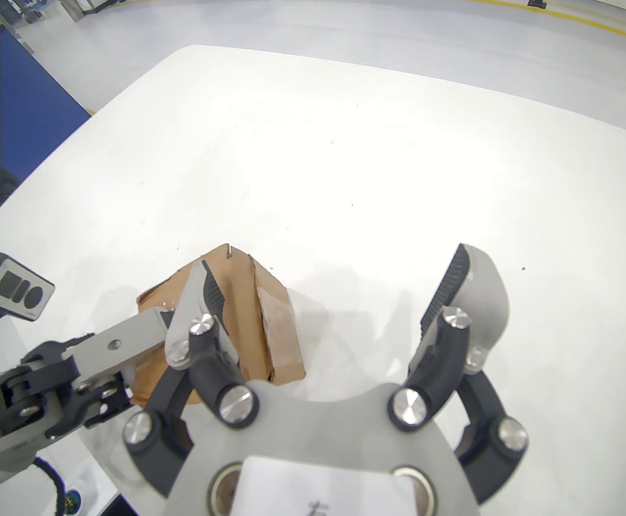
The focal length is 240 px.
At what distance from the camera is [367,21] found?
6.125 feet

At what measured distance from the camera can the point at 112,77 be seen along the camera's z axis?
2106 mm

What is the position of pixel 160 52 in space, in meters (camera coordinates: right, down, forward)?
(-1.679, -1.961, 2.197)

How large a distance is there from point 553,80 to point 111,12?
6.41m

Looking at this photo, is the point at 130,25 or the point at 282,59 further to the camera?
the point at 130,25

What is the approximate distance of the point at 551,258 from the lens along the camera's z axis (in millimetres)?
210

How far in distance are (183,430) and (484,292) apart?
0.10 meters

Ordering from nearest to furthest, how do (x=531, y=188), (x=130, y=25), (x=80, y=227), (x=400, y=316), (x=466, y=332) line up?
(x=466, y=332), (x=400, y=316), (x=531, y=188), (x=80, y=227), (x=130, y=25)

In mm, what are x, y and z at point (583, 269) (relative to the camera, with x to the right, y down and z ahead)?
(234, 23, 202)

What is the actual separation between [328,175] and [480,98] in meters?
0.24

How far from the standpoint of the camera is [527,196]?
0.24 meters

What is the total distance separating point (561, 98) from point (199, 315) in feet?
6.34

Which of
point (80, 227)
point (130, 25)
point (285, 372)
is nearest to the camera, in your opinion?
point (285, 372)

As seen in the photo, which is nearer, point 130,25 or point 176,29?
point 176,29

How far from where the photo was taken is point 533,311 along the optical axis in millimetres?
192

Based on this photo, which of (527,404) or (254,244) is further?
(254,244)

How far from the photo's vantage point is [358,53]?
1.65 m

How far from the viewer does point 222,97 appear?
398 mm

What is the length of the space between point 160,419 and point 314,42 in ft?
7.91

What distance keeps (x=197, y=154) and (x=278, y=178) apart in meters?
0.14

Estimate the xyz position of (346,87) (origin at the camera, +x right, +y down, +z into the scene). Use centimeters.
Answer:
(3.6, -24.9, 36.6)

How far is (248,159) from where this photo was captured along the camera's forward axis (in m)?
0.32

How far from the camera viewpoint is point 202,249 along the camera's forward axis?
10.17 inches
